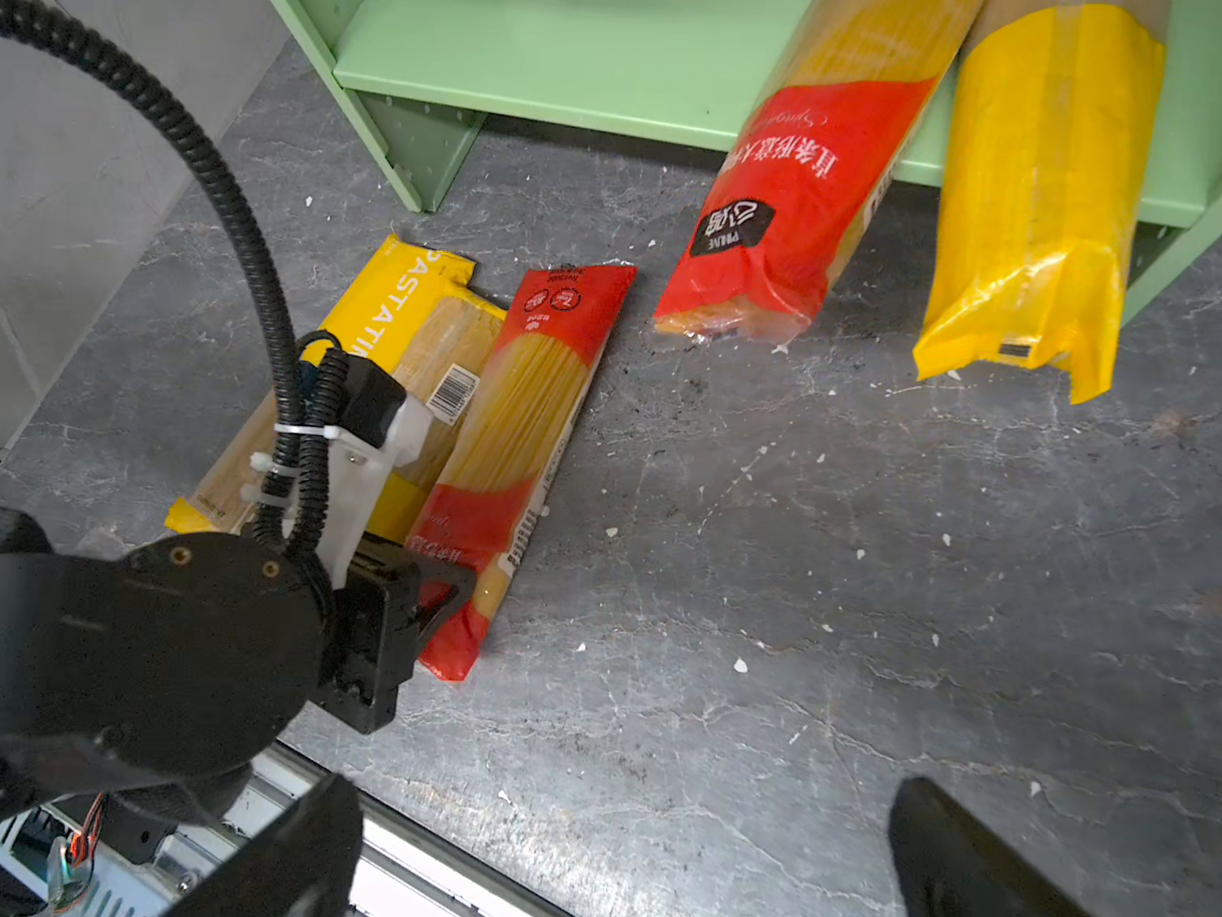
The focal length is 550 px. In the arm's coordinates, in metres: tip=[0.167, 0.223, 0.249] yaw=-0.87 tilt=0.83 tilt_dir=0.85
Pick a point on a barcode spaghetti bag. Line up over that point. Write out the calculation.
Barcode spaghetti bag: pixel (800, 184)
Going straight down, the gripper lands at: (702, 736)
Gap right in the picture ≈ 0.055 m
Gap up in the picture ≈ 0.198 m
Picture right, in the arm's axes = (cos(yaw), sin(yaw)) = (cos(-0.87), sin(-0.87)) = (0.645, -0.764)
Picture up, in the arm's axes = (-sin(yaw), cos(yaw)) = (0.764, 0.645)
Move = gap right * picture right + gap up * picture up = 0.055 * (0.645, -0.764) + 0.198 * (0.764, 0.645) = (0.187, 0.086) m
Target = tip + move = (0.167, 0.223) + (0.187, 0.086) = (0.354, 0.309) m
Length of the move = sqrt(0.187^2 + 0.086^2) = 0.206 m
Lined up before the move (within 0.02 m)? 0.206 >= 0.02, so no
